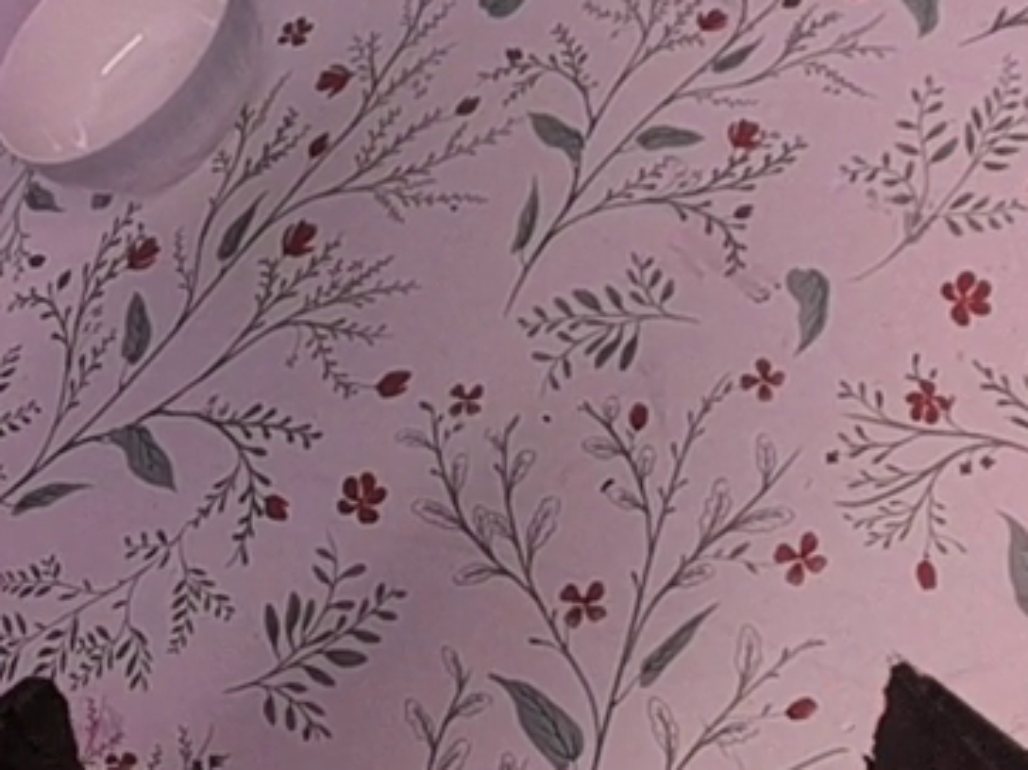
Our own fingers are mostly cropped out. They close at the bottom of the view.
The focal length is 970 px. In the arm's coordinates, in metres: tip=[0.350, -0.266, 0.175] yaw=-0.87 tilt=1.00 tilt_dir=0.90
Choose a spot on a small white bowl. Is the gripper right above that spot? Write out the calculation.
Small white bowl: pixel (126, 77)
Going straight down, the gripper lands at: (666, 748)
Offset right in the image ≈ -0.204 m
Offset up in the image ≈ 0.262 m
Image right, in the arm's axes = (cos(yaw), sin(yaw)) = (cos(-0.87), sin(-0.87)) = (0.645, -0.764)
Image up, in the arm's axes = (-sin(yaw), cos(yaw)) = (0.764, 0.645)
Move = offset right × image right + offset up × image up = -0.204 × (0.645, -0.764) + 0.262 × (0.764, 0.645) = (0.069, 0.325) m
Target = tip + move = (0.350, -0.266) + (0.069, 0.325) = (0.419, 0.059) m
Length of the move = √(0.069² + 0.325²) = 0.332 m
Lined up (within 0.02 m)? 0.332 ≥ 0.02, so no
